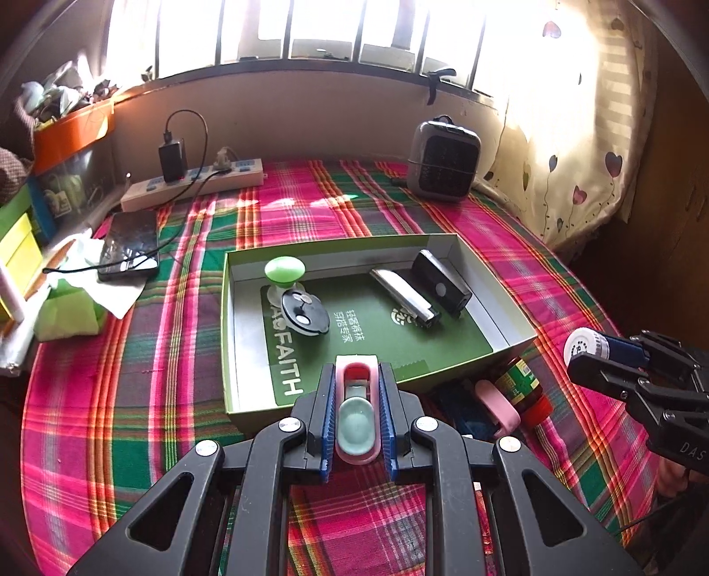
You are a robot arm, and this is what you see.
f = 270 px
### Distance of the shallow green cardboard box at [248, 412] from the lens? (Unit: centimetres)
Around 12.9 centimetres.

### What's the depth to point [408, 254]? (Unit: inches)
About 11.1 inches.

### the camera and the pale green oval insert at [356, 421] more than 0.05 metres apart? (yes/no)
yes

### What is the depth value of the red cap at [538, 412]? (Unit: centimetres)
15.7 centimetres, roughly.

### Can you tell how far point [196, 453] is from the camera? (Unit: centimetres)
It's 6.1 centimetres away.

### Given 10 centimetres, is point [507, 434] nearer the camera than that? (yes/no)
no

